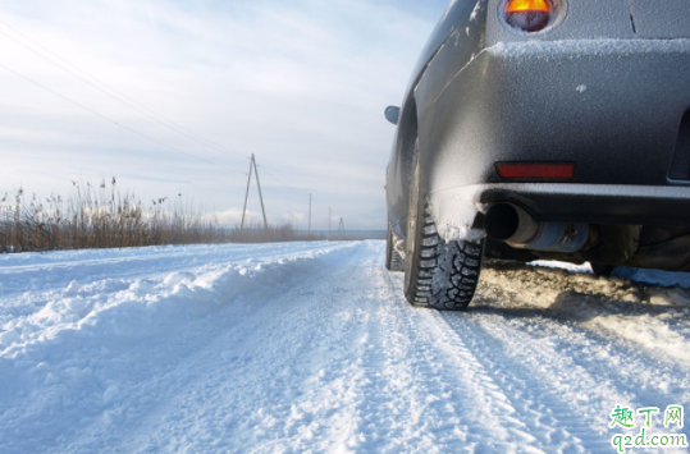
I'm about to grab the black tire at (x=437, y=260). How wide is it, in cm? 20.7
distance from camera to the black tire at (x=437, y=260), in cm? 122.6
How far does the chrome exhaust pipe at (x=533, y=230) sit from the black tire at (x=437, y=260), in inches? 9.4
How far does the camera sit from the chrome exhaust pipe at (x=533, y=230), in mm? 1100
